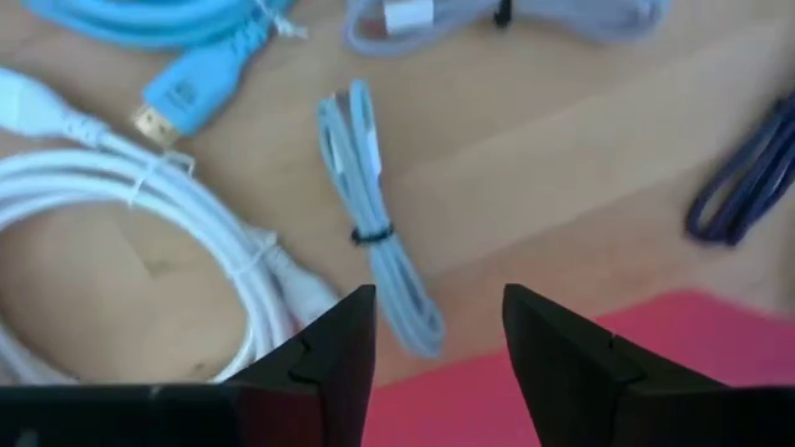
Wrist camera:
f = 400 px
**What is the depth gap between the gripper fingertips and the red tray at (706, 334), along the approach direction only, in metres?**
0.060 metres

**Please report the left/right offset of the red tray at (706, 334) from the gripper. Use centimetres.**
right by 13.0 centimetres

